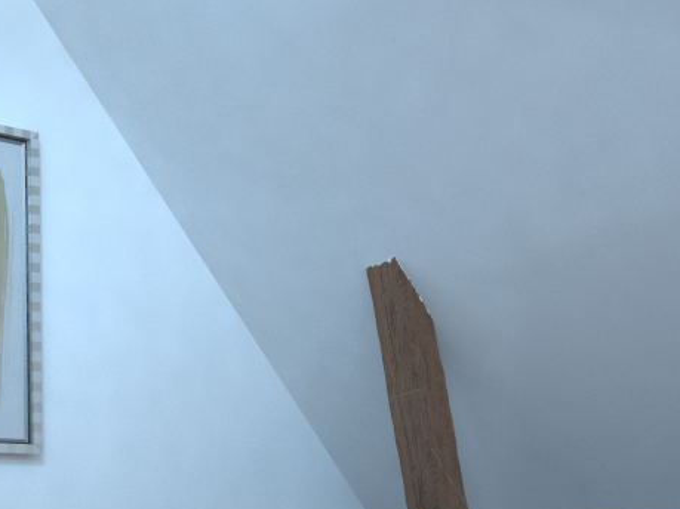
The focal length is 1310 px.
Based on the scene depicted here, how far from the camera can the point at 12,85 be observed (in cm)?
478

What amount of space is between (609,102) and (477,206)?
63cm

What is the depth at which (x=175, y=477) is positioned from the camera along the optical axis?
4.95m

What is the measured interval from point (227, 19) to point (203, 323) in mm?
1301

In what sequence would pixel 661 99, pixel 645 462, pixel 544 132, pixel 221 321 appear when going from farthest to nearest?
pixel 221 321
pixel 645 462
pixel 544 132
pixel 661 99

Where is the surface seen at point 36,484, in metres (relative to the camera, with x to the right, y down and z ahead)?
(-1.06, 0.81, 4.50)

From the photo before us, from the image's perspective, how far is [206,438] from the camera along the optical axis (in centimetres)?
510

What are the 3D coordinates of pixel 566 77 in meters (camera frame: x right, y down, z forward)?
(0.66, -0.52, 3.98)

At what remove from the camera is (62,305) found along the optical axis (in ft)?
15.6

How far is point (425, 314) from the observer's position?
4.78 m

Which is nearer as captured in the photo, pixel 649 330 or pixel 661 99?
pixel 661 99

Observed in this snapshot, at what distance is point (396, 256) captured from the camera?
473cm

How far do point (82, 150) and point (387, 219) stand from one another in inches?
47.9

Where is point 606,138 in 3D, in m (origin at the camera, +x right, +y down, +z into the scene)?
(0.79, -0.34, 4.03)

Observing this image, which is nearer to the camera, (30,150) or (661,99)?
(661,99)

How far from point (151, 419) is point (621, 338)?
1739 millimetres

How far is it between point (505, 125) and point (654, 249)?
591mm

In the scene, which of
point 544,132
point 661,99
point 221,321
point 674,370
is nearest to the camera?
point 661,99

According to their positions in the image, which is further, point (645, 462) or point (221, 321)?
point (221, 321)

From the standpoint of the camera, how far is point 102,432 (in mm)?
4752

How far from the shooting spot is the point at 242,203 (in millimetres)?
4974

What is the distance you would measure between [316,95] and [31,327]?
1.29 m

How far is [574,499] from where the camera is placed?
195 inches
